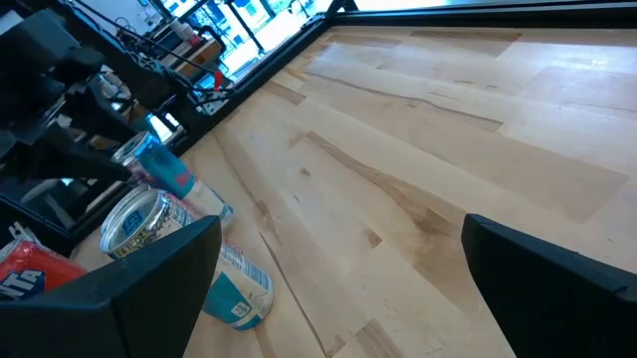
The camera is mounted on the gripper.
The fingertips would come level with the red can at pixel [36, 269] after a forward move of 21.6 centimeters.
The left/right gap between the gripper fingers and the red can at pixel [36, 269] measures 33.5 centimeters to the left.
